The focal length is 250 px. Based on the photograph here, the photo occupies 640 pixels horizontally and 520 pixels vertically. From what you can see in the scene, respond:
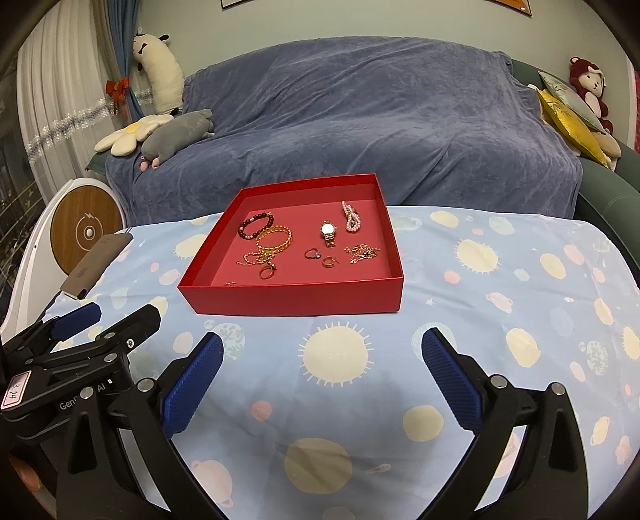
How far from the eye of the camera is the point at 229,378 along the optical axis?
207 mm

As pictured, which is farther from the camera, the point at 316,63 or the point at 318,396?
the point at 316,63

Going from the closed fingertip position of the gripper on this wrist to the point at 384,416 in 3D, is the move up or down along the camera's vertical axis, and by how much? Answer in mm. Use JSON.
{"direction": "down", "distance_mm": 91}

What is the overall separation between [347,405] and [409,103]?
1.167 metres

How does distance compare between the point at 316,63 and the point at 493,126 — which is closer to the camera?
the point at 493,126

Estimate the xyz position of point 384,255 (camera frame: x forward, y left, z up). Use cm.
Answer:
(30.5, -8.2, 0.6)

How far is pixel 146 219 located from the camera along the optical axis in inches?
38.78

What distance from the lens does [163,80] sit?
3.736ft

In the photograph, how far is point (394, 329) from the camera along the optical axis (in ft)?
0.753

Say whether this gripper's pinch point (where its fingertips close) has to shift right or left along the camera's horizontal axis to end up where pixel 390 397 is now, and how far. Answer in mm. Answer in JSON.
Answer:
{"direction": "right", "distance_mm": 58}

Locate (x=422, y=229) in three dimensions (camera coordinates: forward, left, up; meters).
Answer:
(0.337, -0.149, 0.044)

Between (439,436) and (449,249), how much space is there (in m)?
0.235

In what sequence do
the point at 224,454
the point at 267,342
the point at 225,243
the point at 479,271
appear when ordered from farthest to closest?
the point at 225,243, the point at 479,271, the point at 267,342, the point at 224,454

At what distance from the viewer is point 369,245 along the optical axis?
0.325m

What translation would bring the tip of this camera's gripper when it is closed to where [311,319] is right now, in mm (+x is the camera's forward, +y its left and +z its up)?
(122, 11, -25)

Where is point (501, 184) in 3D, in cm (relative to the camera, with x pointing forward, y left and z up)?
(65.7, -63.1, 26.2)

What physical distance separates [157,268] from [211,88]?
55.28 inches

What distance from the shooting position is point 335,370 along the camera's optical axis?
0.675 ft

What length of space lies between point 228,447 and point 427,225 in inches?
14.65

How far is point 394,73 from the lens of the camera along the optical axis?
0.890 meters

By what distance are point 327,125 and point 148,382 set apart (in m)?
0.992

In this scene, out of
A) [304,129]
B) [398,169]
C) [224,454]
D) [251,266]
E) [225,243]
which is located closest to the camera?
[224,454]

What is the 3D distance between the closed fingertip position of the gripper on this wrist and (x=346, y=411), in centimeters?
10.2

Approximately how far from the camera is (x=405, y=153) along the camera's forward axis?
0.702 meters

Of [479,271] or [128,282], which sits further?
[128,282]

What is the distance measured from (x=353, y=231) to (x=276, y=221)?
0.132 m

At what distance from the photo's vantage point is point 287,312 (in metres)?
0.250
